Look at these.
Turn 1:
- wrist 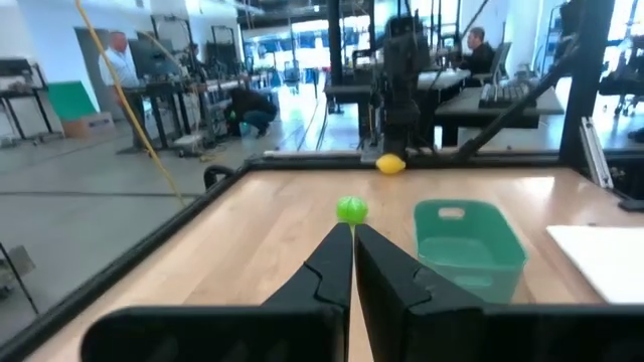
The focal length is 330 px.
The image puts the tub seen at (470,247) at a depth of 0.418 meters.
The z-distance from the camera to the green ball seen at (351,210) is 0.490 meters.
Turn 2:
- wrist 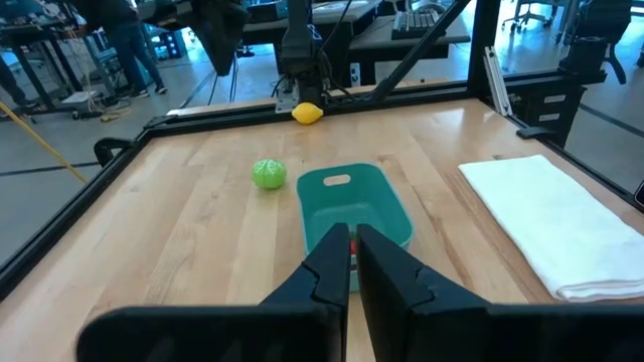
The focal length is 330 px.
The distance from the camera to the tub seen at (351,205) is 0.413 meters.
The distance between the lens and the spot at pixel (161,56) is 5.194 meters.
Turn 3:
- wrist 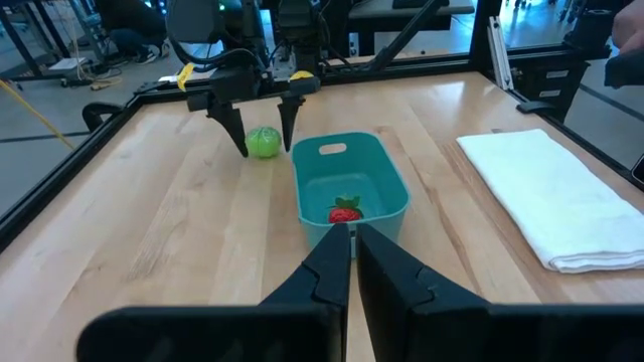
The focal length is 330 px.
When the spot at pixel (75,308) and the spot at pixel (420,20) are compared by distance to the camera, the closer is the spot at pixel (75,308).
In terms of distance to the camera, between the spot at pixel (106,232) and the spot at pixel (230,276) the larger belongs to the spot at pixel (106,232).
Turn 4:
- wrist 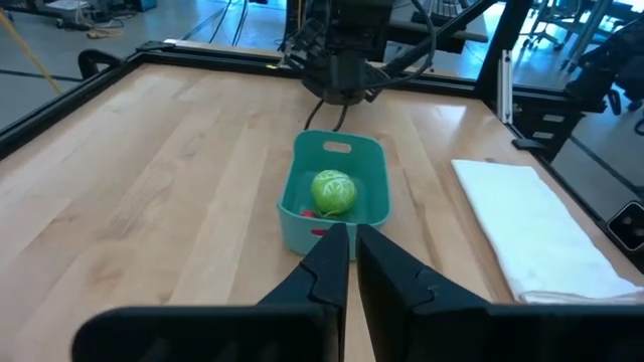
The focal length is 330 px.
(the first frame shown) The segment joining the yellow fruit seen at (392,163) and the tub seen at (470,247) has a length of 0.306 meters.
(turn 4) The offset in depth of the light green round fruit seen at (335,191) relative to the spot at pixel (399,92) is -0.344 meters.
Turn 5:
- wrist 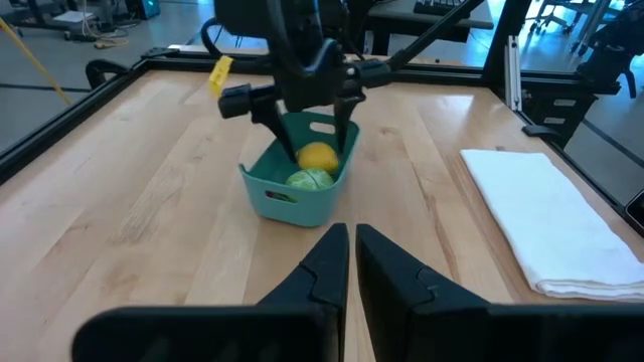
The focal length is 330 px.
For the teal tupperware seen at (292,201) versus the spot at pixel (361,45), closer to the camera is the teal tupperware seen at (292,201).
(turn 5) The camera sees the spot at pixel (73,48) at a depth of 3.132 meters.
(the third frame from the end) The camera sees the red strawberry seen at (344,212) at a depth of 0.316 meters.
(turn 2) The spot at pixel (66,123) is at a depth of 3.396 meters.
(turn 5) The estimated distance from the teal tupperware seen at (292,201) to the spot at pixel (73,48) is 3.942 meters.
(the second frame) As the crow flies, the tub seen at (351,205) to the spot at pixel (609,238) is 0.264 meters.
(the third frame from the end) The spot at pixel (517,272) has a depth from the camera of 0.279 meters.
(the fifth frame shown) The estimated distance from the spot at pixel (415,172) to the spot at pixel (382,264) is 0.361 meters.
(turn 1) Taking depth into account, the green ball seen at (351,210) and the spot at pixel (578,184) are 0.430 meters apart.
